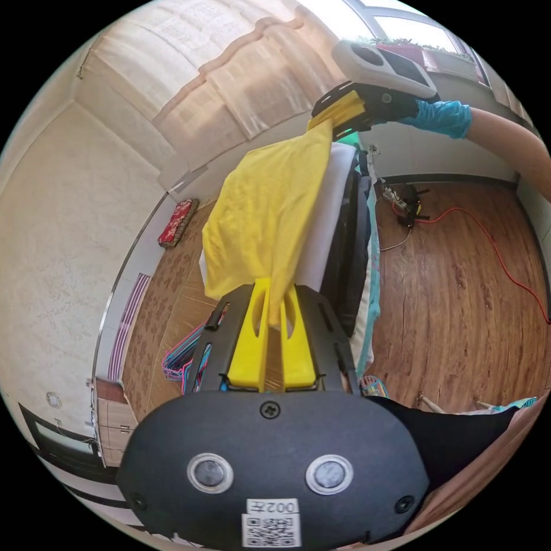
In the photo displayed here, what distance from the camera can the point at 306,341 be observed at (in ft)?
0.248

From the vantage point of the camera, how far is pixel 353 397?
0.047 metres

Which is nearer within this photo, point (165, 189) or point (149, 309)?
point (149, 309)

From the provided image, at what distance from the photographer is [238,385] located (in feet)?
0.198

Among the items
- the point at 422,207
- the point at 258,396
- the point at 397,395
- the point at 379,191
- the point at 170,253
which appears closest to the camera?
the point at 258,396

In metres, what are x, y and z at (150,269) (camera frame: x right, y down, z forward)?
(-1.405, -0.074, 1.586)

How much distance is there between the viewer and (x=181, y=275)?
3.678 feet

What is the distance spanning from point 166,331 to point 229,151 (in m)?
1.361

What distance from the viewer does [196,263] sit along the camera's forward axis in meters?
1.042

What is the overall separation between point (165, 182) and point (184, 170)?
0.432 metres

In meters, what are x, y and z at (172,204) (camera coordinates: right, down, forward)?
(-1.275, -0.883, 1.760)

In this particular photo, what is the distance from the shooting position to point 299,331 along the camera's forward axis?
8.1cm

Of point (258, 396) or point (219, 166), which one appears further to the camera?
point (219, 166)

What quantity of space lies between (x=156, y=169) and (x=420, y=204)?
2672 mm

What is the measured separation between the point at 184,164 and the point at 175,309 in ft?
4.478

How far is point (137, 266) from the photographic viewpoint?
1480 mm

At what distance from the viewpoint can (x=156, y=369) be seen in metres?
0.809

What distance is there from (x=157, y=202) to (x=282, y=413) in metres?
2.301

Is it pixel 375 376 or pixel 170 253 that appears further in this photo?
pixel 170 253

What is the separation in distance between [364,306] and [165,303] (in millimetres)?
1268

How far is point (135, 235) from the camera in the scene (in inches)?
57.17

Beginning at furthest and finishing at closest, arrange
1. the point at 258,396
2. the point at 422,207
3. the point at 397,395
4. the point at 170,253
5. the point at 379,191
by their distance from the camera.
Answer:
the point at 170,253 > the point at 379,191 > the point at 422,207 > the point at 397,395 > the point at 258,396

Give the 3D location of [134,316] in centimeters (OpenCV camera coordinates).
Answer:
(-152.0, 43.1, 139.9)
